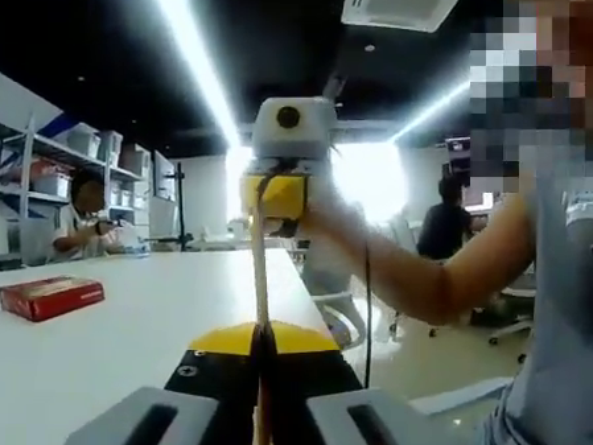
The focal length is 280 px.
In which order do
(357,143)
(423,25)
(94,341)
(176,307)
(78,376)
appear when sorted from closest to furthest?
(78,376)
(94,341)
(176,307)
(423,25)
(357,143)

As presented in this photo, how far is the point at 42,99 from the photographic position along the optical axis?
7.180 ft

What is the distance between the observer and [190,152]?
188.08 inches

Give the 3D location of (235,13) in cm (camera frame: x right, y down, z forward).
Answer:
(-51.2, -185.9, 195.4)

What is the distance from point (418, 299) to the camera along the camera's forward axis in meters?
0.36

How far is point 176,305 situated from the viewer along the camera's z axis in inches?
23.40

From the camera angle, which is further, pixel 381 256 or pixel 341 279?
pixel 341 279

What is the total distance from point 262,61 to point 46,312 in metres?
3.16

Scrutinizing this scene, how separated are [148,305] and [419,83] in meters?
3.97

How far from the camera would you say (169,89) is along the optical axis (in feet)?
10.20

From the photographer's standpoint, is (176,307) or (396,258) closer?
(396,258)

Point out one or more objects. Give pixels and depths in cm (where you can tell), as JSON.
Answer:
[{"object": "flat red box", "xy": [50, 297], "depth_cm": 38.5}, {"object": "thin pale strip", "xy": [260, 310]}, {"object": "forearm", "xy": [414, 277], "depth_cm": 36.0}, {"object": "white counter", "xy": [16, 365]}]

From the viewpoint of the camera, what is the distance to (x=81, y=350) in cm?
28.9

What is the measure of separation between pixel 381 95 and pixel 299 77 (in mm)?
1326

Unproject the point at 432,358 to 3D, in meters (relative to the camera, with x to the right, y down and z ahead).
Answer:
(0.947, 0.950, 1.603)

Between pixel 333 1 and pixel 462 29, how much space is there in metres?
1.46

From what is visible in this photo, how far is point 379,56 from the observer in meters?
2.70

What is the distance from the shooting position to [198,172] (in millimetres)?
4802
